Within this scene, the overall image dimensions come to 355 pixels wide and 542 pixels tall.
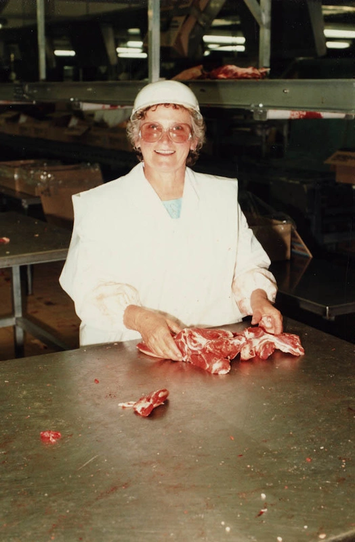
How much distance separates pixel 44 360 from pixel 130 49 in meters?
6.07

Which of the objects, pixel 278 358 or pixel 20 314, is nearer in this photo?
pixel 278 358

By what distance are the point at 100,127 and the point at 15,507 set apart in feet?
21.1

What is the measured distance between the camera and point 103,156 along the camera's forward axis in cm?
749

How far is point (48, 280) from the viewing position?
6.05m

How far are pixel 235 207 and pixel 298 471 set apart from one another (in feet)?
4.31

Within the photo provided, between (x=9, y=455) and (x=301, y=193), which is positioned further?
(x=301, y=193)

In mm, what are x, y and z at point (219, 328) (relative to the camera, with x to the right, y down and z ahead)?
(139, 194, 2199)

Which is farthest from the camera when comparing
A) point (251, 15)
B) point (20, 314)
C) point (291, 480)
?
point (251, 15)

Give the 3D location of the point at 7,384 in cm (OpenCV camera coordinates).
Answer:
(-46, 30, 177)

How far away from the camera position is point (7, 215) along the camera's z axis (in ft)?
14.5

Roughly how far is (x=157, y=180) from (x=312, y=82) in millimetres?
641

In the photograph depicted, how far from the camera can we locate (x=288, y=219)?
3748 mm

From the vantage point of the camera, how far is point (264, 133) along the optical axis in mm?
6336

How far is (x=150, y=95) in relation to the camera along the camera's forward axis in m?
2.29

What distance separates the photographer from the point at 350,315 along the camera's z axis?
4531 mm

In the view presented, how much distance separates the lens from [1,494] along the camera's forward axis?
1249 millimetres

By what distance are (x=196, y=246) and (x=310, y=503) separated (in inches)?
50.5

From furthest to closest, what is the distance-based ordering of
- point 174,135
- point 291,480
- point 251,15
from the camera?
1. point 251,15
2. point 174,135
3. point 291,480

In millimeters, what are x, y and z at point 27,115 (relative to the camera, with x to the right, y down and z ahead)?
(-1880, -1948, 8242)

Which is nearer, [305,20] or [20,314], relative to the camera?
[20,314]

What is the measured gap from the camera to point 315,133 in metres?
6.38

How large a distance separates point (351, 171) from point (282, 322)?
9.56 ft
